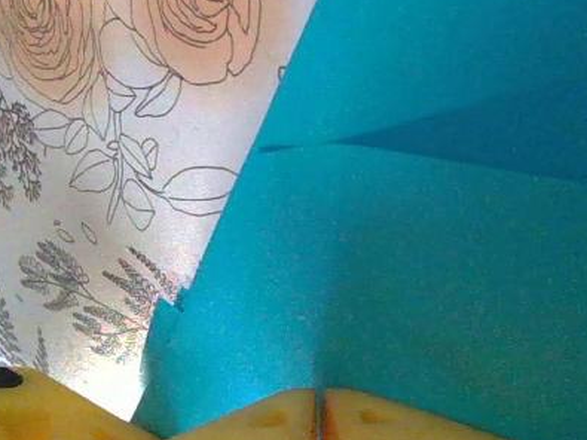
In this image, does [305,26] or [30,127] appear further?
[30,127]

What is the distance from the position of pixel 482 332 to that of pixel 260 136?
0.039m

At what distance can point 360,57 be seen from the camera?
66mm

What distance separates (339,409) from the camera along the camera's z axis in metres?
0.081

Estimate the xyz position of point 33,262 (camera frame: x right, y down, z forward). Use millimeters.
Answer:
(-63, 10, 144)

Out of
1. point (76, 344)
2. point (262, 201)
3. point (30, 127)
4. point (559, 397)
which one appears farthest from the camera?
point (76, 344)

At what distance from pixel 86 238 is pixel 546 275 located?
3.72 inches

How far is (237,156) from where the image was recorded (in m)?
0.087

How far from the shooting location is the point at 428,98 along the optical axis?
62mm

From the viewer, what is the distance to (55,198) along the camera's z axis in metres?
0.126

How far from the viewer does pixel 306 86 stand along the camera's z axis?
72 mm

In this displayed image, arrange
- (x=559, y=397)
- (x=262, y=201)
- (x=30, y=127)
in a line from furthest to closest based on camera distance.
(x=30, y=127), (x=262, y=201), (x=559, y=397)

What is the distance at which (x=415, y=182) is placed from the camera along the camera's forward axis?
2.61 inches

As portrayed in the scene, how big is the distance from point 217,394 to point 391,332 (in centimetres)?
4.5

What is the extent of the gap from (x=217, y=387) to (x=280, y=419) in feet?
0.101

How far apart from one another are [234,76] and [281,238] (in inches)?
0.95

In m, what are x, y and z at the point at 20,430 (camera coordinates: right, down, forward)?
(-0.053, 0.041, 0.117)

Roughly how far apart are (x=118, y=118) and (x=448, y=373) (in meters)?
0.069

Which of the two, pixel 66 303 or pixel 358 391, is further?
pixel 66 303

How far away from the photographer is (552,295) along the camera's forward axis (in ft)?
0.199

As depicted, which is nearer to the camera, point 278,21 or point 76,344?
point 278,21

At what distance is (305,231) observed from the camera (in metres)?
0.080

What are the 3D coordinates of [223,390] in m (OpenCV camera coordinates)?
(-0.013, 0.031, 0.107)
